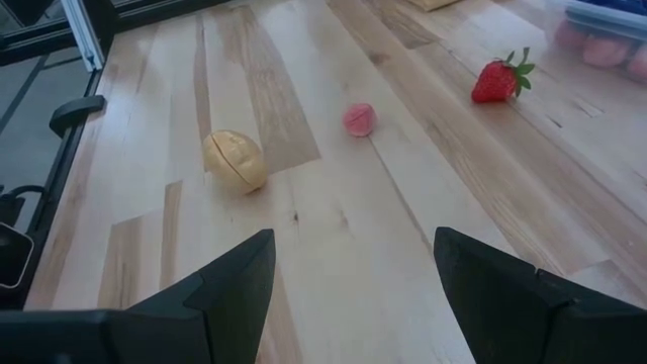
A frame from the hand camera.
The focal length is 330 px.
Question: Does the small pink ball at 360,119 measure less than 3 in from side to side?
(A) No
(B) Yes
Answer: (B) Yes

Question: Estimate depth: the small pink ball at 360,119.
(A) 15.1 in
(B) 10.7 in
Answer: (B) 10.7 in

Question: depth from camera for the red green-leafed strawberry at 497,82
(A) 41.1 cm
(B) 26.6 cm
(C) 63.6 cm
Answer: (B) 26.6 cm

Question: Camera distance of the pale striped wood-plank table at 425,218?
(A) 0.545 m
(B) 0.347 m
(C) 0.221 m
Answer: (C) 0.221 m

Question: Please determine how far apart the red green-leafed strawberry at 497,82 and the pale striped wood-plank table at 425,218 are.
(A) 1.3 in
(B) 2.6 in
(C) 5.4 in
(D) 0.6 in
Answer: (C) 5.4 in

